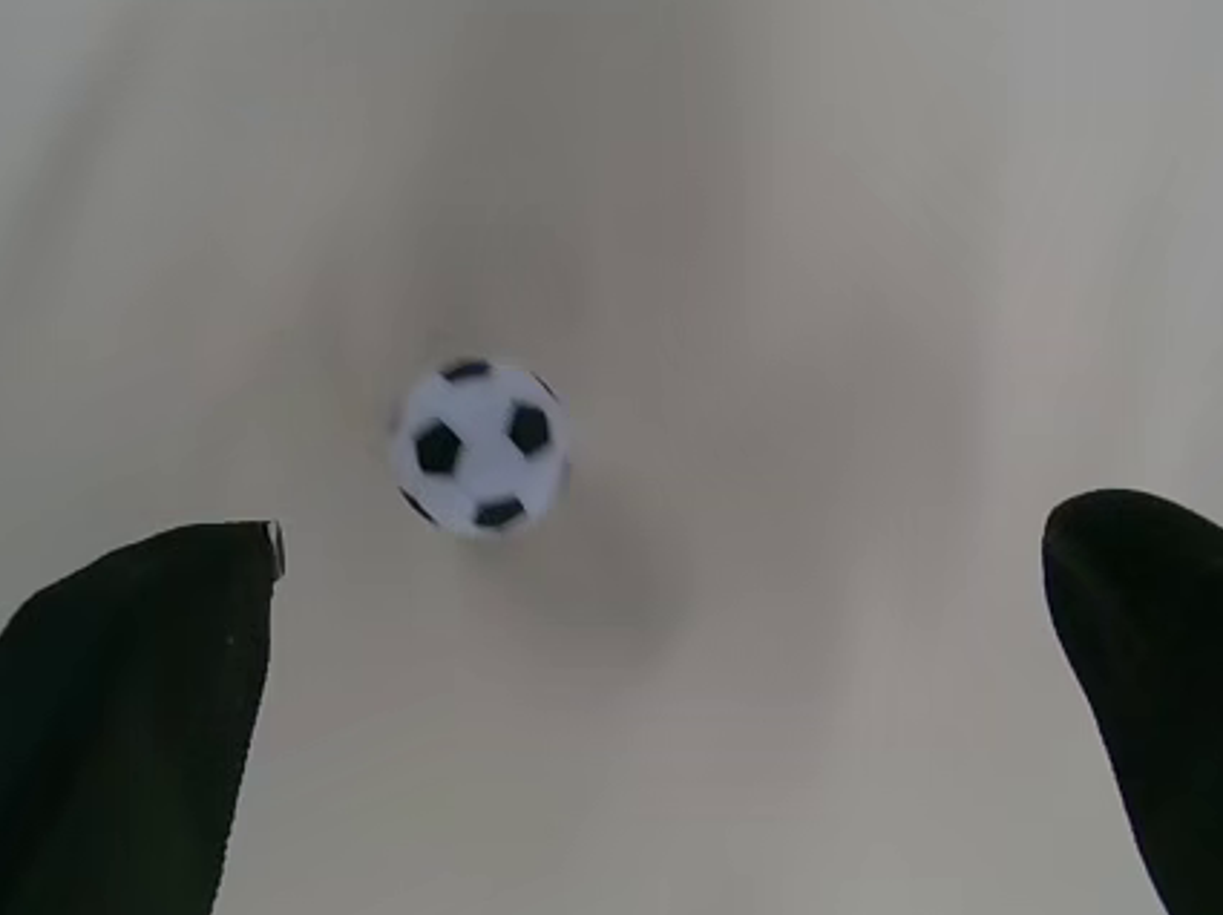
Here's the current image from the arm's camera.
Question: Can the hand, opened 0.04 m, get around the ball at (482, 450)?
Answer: yes

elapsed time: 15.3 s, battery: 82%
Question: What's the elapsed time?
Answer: 15.3 s

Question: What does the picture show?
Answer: A small black and white ball styled like a soccer ball sits on a plain pale surface, with two dark gripper fingers at the lower left and right edges.

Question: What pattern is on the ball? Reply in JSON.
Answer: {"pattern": "black pentagons on white"}

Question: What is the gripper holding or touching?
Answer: The gripper isn't holding anything.

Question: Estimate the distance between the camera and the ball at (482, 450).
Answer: roughly 0.132 m

